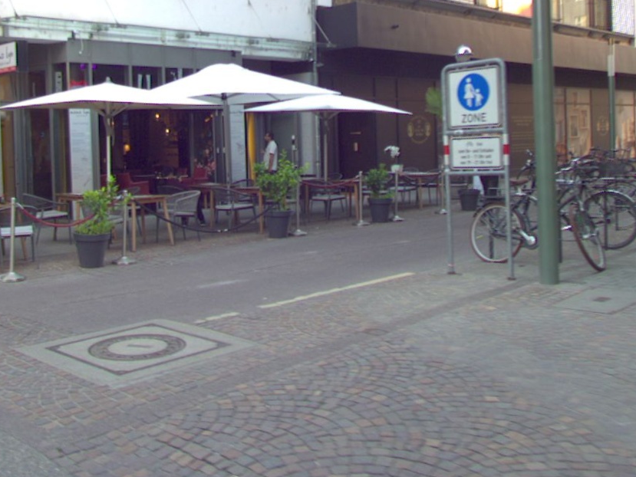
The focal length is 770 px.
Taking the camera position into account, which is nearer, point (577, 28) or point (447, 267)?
point (447, 267)

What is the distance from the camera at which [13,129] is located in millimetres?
14897

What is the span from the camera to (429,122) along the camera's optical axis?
72.9ft

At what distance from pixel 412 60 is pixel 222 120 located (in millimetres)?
7124

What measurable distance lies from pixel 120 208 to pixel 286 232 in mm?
2812

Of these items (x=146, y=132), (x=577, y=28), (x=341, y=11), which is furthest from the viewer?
(x=577, y=28)

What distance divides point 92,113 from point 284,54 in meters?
5.47

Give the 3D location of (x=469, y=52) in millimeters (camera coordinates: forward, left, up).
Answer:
(18799, -3661, 4415)

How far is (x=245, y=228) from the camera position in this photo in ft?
45.0

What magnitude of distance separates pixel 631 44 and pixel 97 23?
26730 mm

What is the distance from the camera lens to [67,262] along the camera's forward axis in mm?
9708

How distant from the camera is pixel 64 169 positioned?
14311 millimetres

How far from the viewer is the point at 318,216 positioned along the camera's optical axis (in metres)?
15.6

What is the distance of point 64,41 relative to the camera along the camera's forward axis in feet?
44.2

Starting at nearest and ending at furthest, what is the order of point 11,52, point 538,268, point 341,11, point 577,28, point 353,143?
point 538,268 → point 11,52 → point 341,11 → point 353,143 → point 577,28

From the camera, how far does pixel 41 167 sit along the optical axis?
17.0 m

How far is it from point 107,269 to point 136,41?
21.9 feet

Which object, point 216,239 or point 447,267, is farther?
point 216,239

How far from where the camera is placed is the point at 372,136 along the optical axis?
2065 centimetres

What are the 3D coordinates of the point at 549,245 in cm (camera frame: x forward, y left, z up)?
(878, -251, -6)

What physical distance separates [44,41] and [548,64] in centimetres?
955

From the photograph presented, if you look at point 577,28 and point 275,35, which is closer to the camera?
point 275,35

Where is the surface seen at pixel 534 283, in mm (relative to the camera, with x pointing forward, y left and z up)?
(7524, -2000, -392)
